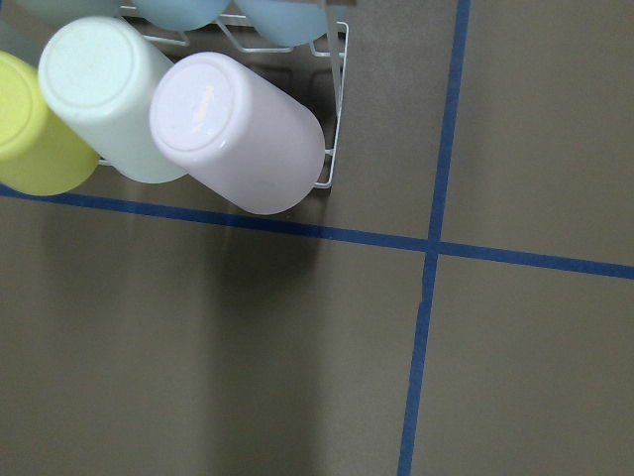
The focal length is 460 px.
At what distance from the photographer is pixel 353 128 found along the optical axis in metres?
0.37

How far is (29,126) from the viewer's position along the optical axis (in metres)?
0.23

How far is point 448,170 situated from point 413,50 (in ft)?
0.33

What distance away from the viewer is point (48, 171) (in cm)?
25.6

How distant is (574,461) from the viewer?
34.7 cm

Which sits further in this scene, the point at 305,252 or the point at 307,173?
the point at 305,252

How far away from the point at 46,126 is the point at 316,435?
0.28 meters

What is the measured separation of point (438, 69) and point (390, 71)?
0.124 feet

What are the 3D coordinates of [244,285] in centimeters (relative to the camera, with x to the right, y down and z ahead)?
(-6.0, 3.9, 37.0)

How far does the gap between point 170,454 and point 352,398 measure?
153mm

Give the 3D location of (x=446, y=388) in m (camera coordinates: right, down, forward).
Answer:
(0.100, 0.118, 0.356)

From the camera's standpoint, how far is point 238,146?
214 millimetres

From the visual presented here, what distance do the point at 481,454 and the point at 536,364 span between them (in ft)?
0.27

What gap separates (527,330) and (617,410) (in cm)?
8.9

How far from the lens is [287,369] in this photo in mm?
365

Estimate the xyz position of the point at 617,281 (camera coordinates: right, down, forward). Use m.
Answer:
(0.230, 0.034, 0.352)

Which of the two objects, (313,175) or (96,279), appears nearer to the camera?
(313,175)

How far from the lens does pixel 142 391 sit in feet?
1.22

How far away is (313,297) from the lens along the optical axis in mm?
366

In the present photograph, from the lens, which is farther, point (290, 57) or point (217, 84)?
point (290, 57)

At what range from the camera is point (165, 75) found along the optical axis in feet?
0.73

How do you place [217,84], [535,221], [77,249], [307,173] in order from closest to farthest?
[217,84] → [307,173] → [535,221] → [77,249]

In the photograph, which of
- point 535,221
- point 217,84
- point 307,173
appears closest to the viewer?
point 217,84
